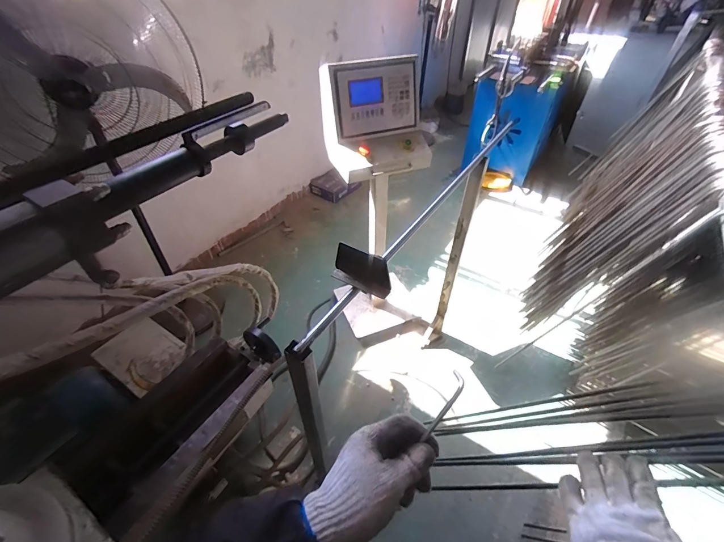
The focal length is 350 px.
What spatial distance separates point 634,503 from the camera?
0.36m

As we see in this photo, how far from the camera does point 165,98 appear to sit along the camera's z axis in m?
1.21

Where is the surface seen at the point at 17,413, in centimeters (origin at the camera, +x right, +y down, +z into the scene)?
(-98.8, 40.8, 99.7)

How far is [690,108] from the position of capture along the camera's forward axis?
1450 millimetres

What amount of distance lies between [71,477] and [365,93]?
1435mm

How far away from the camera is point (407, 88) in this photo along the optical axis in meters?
1.30

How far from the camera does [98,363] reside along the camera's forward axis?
4.403ft

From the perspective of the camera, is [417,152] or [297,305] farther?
[297,305]

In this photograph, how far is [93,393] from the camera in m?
1.06

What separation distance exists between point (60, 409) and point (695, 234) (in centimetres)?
230.6

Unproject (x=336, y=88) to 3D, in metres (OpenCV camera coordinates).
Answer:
(-0.088, -0.638, 1.216)

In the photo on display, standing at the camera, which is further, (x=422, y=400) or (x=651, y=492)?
(x=422, y=400)

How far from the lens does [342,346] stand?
1790 millimetres

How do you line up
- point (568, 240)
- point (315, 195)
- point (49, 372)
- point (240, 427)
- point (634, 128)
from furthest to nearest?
point (315, 195) > point (634, 128) > point (568, 240) > point (49, 372) > point (240, 427)

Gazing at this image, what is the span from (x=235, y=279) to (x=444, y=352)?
1118 millimetres

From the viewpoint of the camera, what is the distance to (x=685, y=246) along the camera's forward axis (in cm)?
140.2

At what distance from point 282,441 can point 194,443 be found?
647 mm

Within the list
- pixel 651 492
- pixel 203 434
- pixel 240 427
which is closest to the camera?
pixel 651 492

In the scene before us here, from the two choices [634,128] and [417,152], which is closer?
[417,152]

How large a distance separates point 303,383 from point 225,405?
0.47 metres

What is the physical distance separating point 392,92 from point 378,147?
0.20m

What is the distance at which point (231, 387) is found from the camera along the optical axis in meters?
1.06

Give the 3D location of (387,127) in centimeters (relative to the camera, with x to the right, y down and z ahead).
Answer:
(10.0, -55.8, 134.8)
